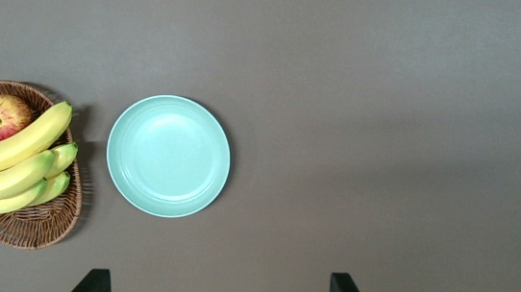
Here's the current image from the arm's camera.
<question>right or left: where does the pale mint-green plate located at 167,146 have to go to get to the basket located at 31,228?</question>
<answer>left</answer>
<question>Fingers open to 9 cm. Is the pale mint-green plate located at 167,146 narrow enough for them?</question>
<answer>no</answer>
